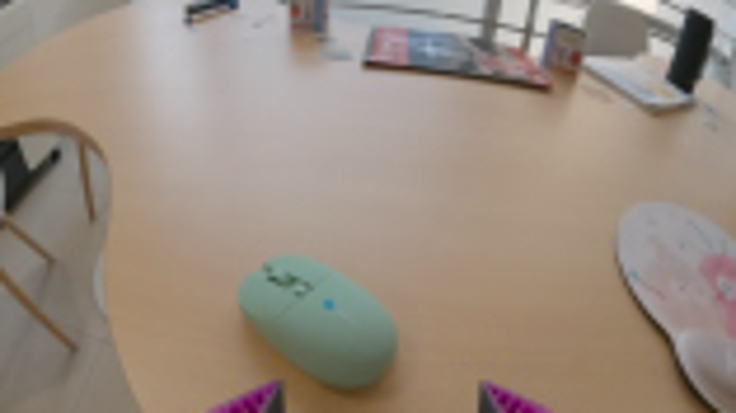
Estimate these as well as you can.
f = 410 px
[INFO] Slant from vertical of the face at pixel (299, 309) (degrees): 72
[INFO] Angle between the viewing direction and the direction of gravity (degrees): 49
